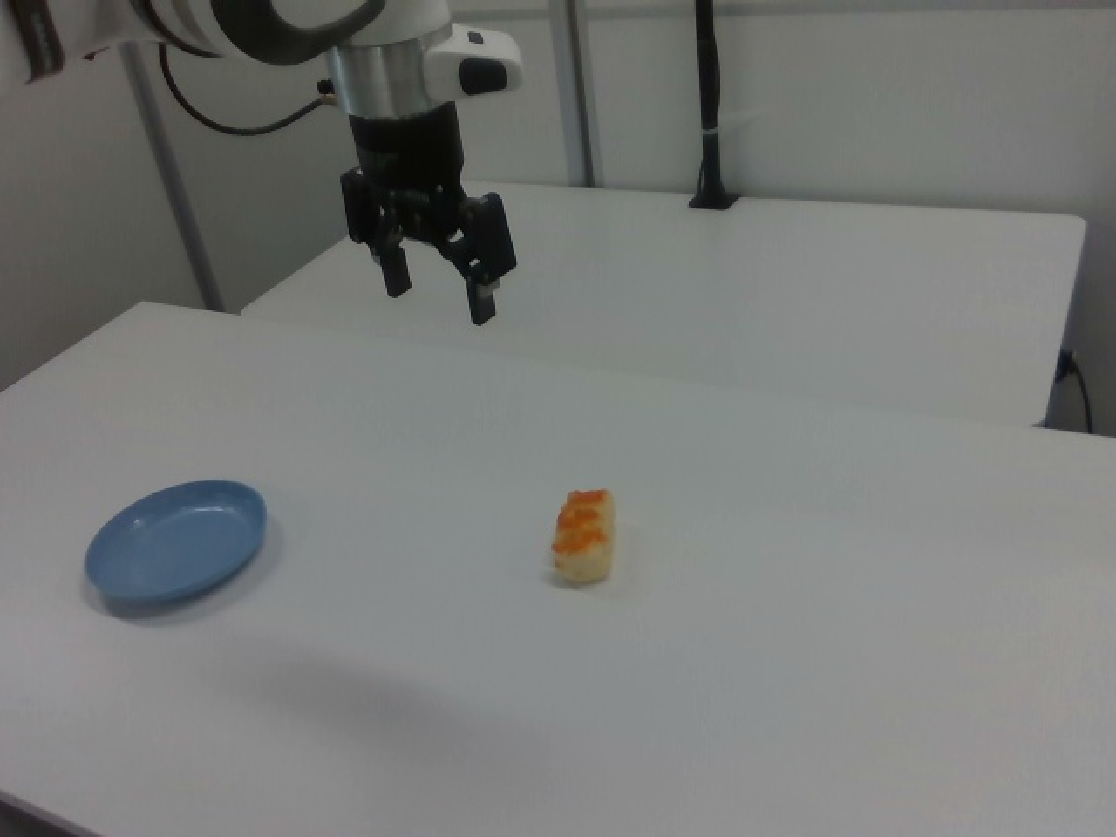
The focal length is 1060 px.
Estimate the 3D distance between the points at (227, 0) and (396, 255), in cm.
28.1
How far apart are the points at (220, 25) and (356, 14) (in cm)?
8.1
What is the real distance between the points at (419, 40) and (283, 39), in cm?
10.5
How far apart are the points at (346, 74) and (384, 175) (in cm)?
7.4
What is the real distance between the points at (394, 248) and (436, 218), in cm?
8.5
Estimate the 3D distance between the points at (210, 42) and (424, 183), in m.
0.17
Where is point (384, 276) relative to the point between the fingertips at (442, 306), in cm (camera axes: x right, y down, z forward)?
-4.7, -2.4, 0.7
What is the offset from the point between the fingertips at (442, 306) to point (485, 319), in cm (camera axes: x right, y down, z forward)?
3.7, 1.4, -3.6
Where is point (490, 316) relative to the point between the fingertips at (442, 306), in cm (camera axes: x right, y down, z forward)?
4.1, 1.2, -3.4
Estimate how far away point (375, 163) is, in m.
0.74
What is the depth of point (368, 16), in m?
0.65
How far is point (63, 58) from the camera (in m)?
0.64
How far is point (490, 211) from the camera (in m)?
0.75
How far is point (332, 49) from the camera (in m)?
0.69
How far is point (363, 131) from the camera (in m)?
0.73
